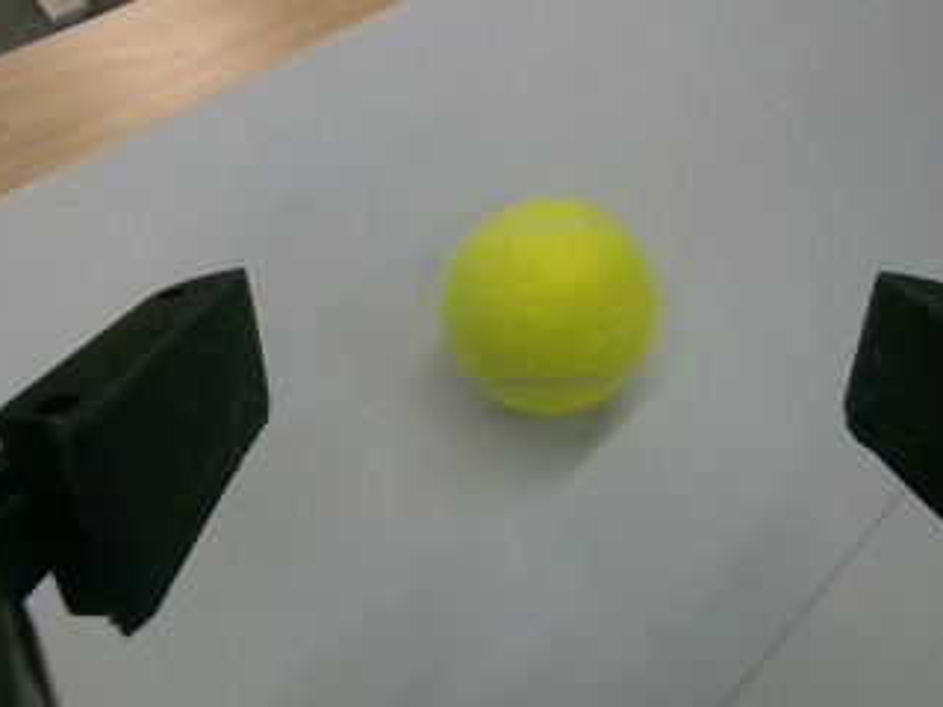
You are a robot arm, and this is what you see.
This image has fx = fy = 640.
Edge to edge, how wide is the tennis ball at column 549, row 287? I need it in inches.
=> It's about 2.4 inches across.
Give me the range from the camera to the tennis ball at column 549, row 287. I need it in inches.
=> It's 6.7 inches away.
